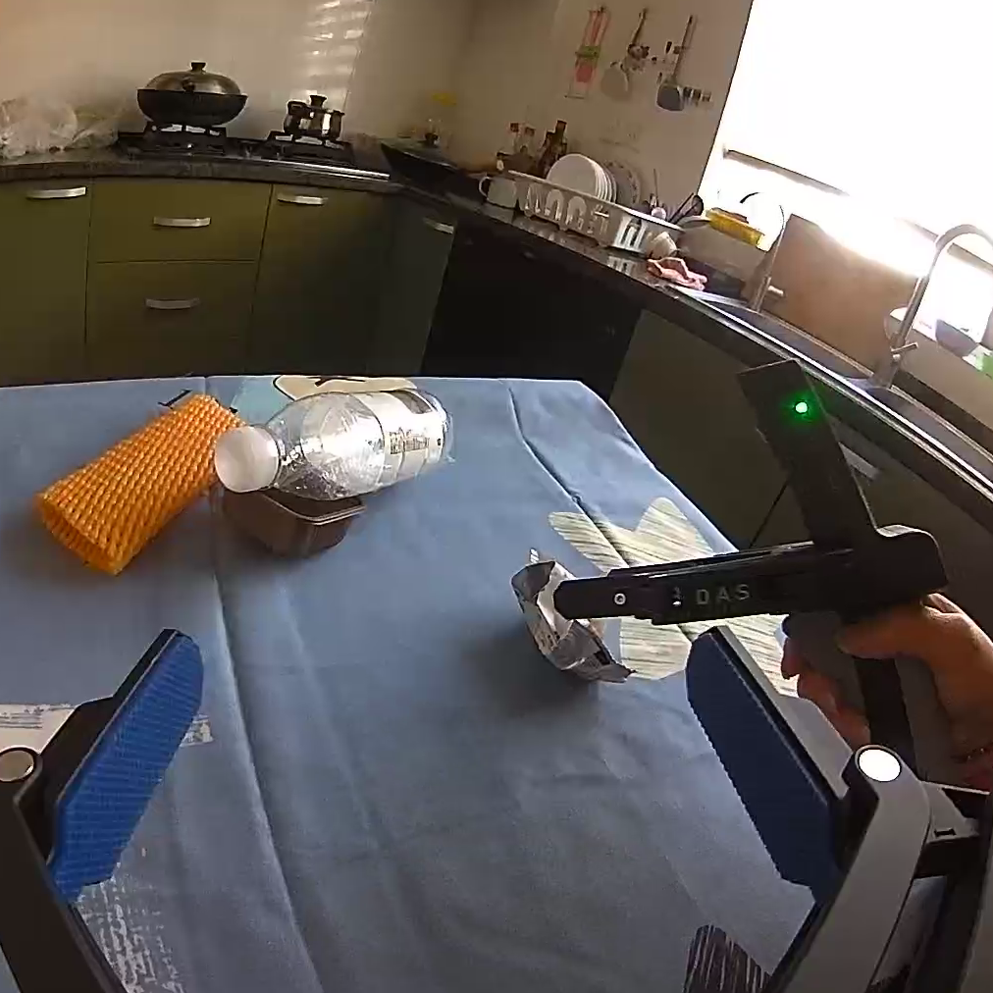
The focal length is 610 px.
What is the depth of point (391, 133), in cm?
200.3
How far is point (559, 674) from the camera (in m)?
0.306
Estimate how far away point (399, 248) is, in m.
1.665
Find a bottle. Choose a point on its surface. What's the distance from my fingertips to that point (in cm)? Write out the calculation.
Where the fingertips would meet: pixel (435, 630), depth ≈ 13.1 cm
Bottle: pixel (331, 444), depth ≈ 32.7 cm
Forward = object depth - fingertip depth = 32.7 - 13.1 = 19.6 cm
Right of the fingertips ≈ -5.7 cm
Down from the fingertips ≈ -5.0 cm
Straight-line distance = √(forward² + right² + down²) = √(19.6² + (-5.7)² + (-5.0)²) = 21.0 cm
